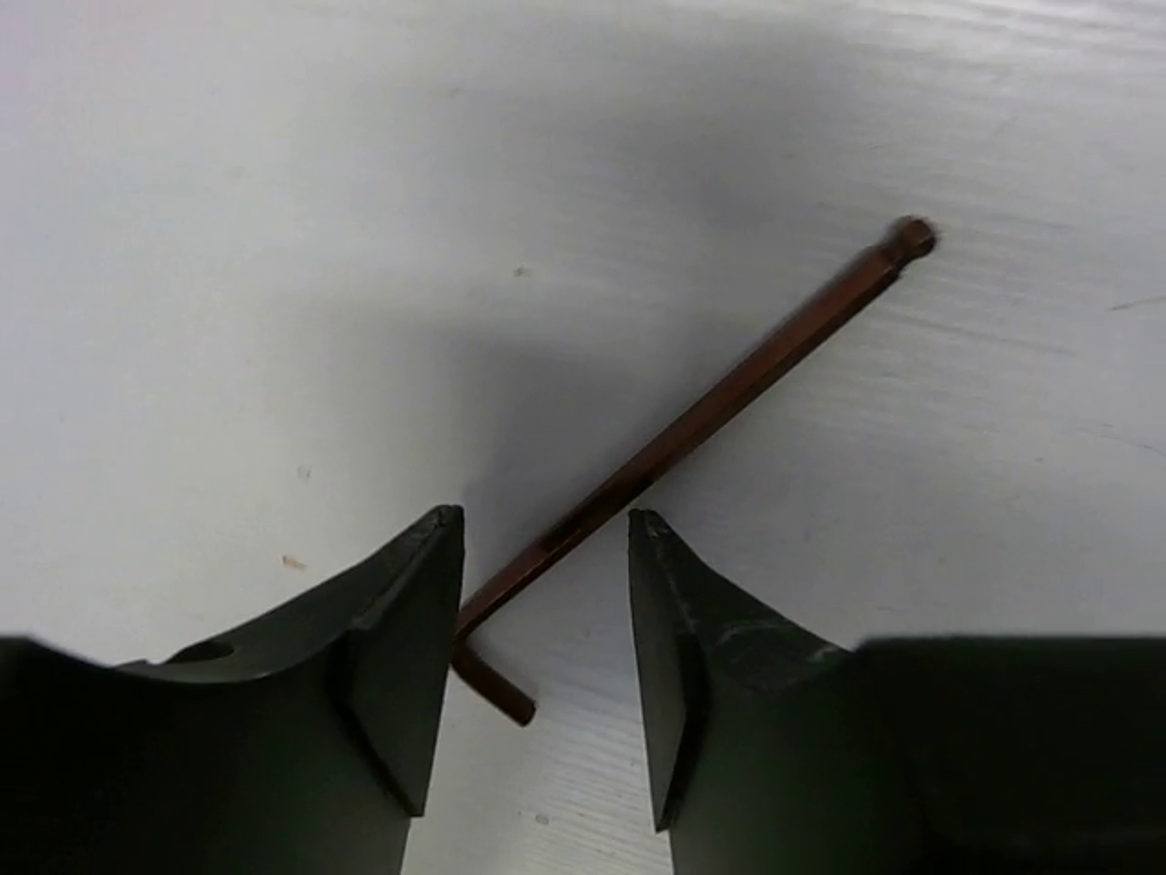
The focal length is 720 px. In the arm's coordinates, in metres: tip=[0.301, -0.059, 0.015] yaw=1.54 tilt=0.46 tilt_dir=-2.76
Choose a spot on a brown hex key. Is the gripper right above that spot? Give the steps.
Brown hex key: pixel (877, 268)
Going straight down, the gripper lands at: (549, 512)
Error right in the picture ≈ 0.056 m
Error up in the picture ≈ 0.056 m
Picture right, in the arm's axes = (cos(yaw), sin(yaw)) = (cos(1.54), sin(1.54)) = (0.031, 1.000)
Picture up, in the arm's axes = (-sin(yaw), cos(yaw)) = (-1.000, 0.031)
Move = error right × picture right + error up × picture up = 0.056 × (0.031, 1.000) + 0.056 × (-1.000, 0.031) = (-0.054, 0.058) m
New position = tip + move = (0.301, -0.059) + (-0.054, 0.058) = (0.247, -0.001) m
Distance to move = √((-0.054)² + 0.058²) = 0.079 m
Lined up (within 0.02 m)? 0.079 ≥ 0.02, so no
